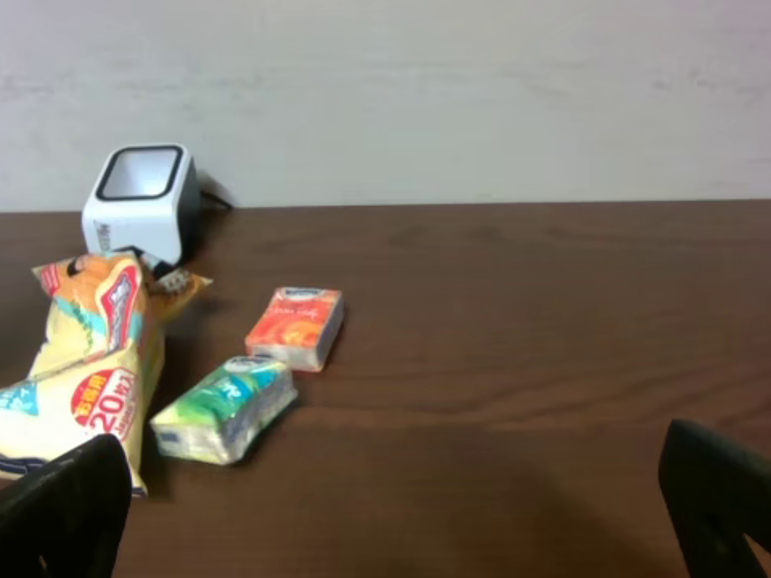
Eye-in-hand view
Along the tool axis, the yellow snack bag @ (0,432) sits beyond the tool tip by 5 inches.
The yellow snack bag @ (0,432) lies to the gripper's left.
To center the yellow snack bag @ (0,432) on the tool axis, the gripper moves 8 inches to the left and 4 inches down.
